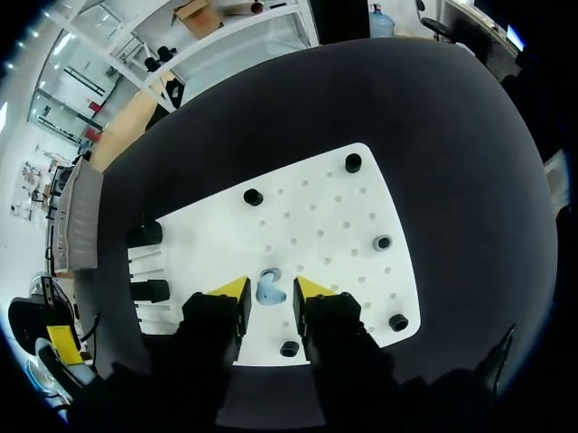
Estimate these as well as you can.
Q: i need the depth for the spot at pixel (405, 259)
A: 11.1 centimeters
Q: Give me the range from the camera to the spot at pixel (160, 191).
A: 20.1 centimeters
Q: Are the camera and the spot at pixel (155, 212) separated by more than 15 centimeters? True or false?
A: True
